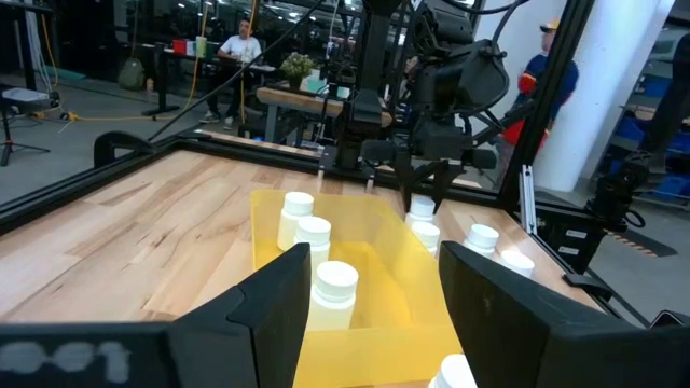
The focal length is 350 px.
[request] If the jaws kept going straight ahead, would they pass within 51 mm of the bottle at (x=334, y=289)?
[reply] No.
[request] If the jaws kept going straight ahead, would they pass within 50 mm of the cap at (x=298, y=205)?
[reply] No.
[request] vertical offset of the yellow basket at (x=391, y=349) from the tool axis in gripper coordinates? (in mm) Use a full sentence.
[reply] The gripper's vertical error to the yellow basket at (x=391, y=349), expressed in its own frame, is 143 mm down.
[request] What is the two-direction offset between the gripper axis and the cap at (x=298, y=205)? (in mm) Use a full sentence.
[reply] Aligning the claw with the cap at (x=298, y=205) in the gripper's frame takes 71 mm left and 98 mm down.
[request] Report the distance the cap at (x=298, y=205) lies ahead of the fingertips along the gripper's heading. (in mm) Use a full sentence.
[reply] The cap at (x=298, y=205) lies ahead of the gripper tips, along the gripper axis, by 299 mm.
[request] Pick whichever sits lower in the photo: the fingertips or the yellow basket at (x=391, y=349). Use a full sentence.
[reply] In the photo, the yellow basket at (x=391, y=349) appears lower than the fingertips.
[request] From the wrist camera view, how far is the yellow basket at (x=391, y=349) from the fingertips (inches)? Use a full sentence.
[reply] The gap from the gripper tips to the yellow basket at (x=391, y=349) is around 7.2 in.
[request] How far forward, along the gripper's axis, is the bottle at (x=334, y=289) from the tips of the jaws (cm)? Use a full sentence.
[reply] Depth-wise, along the approach, the bottle at (x=334, y=289) lies in front of the fingers by 14.3 cm.
